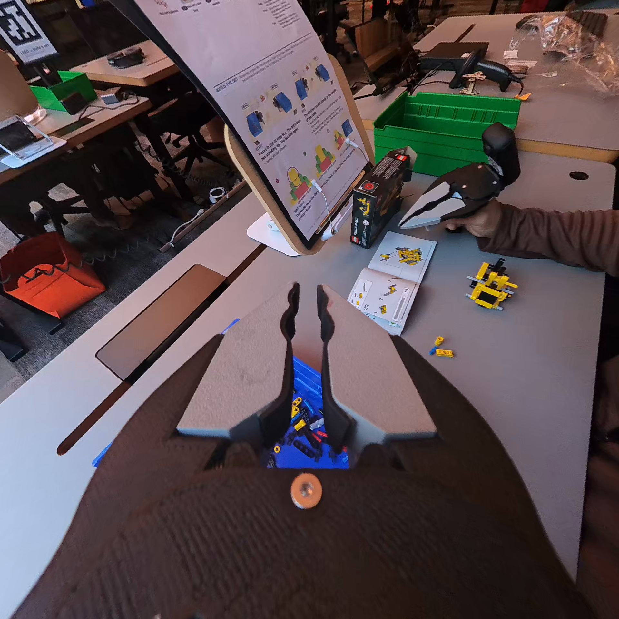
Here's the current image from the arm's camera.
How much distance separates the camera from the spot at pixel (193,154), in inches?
83.7 in
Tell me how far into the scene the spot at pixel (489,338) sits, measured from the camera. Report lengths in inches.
15.8 in
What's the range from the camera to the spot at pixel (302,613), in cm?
3.7 cm
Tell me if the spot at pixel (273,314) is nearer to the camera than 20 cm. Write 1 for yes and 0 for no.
1
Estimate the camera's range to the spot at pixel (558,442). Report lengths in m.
0.316 m
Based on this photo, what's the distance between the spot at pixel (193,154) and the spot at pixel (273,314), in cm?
256.3 cm
